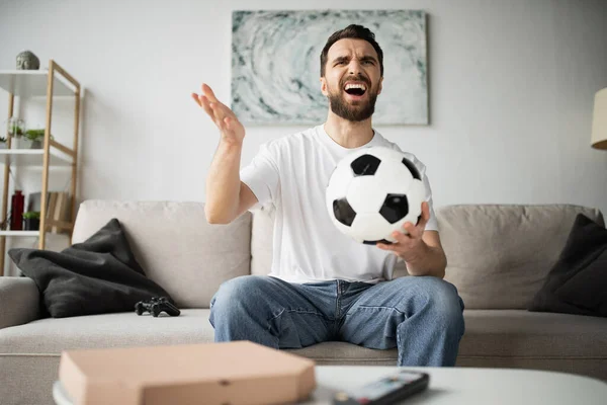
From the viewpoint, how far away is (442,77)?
9.43 ft

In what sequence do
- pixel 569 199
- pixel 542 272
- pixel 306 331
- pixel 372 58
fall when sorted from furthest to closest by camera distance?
pixel 569 199
pixel 542 272
pixel 372 58
pixel 306 331

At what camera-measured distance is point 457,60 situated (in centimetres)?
288

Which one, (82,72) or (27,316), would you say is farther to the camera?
(82,72)

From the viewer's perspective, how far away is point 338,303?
138cm

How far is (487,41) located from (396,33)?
19.6 inches

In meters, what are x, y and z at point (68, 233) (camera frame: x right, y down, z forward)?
(-1.23, 0.16, 2.81)

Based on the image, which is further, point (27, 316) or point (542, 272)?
point (542, 272)

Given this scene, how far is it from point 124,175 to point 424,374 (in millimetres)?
2487

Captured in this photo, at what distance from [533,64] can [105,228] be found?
232 cm

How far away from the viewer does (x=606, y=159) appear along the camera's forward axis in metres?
2.84

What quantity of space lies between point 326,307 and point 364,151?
495 millimetres

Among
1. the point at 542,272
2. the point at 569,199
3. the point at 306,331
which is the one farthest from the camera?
the point at 569,199

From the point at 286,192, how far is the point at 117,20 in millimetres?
1933

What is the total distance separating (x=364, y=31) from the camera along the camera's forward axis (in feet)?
5.46

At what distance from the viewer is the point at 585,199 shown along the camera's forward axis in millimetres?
2820

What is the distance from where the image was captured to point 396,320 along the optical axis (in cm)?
130

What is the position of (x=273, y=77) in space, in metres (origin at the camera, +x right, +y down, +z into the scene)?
(-0.16, -0.66, 2.86)

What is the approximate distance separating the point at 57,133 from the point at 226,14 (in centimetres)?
111

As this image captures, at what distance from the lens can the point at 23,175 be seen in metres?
2.87

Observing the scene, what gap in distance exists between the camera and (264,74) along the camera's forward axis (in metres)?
2.85

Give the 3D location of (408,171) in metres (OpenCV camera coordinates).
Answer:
(0.20, -0.06, 1.04)
